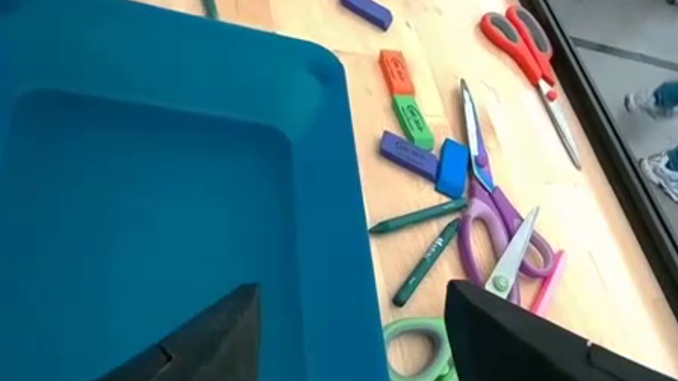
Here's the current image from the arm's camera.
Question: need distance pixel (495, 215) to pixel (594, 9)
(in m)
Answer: 2.915m

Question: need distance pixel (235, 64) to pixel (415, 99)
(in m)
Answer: 0.178m

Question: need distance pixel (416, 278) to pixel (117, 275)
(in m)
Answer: 0.173m

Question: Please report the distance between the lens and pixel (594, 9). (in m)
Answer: 2.788m

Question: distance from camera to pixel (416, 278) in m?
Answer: 0.303m

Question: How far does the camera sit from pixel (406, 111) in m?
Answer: 0.382m

